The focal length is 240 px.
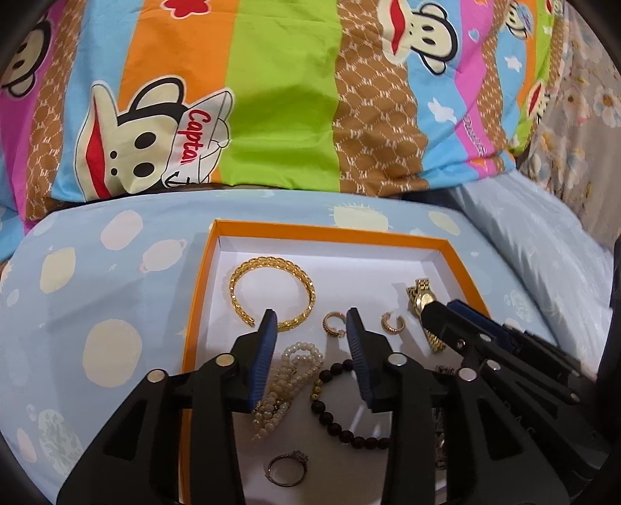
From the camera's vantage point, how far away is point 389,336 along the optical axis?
0.154 meters

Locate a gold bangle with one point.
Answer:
[235,277]

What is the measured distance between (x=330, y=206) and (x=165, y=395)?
0.229 metres

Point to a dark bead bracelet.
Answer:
(329,420)

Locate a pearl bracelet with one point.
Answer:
(287,373)

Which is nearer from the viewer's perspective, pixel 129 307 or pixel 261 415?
pixel 261 415

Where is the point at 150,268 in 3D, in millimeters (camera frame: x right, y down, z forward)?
(-122, 12, 152)

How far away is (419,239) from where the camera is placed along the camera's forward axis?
197mm

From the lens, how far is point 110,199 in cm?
21.3

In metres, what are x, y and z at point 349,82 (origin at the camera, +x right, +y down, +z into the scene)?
(0.055, -0.241, 0.274)

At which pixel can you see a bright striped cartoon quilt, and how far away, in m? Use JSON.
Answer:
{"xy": [279, 96], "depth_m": 0.240}

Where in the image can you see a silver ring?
[287,468]

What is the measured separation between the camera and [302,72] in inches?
9.21

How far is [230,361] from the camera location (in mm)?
74

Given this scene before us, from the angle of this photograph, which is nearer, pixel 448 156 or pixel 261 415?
pixel 261 415

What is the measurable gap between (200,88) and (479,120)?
55.1 centimetres

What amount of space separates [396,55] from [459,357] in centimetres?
43.8

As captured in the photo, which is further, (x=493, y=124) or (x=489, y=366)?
(x=493, y=124)

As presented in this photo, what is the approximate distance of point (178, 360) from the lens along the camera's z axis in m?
0.115

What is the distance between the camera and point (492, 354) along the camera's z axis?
7.3 centimetres

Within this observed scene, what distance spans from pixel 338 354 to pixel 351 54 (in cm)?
37.3

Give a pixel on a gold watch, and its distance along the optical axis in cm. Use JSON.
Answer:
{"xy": [420, 296], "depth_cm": 17.0}

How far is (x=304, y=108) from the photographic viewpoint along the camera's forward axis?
26.0cm
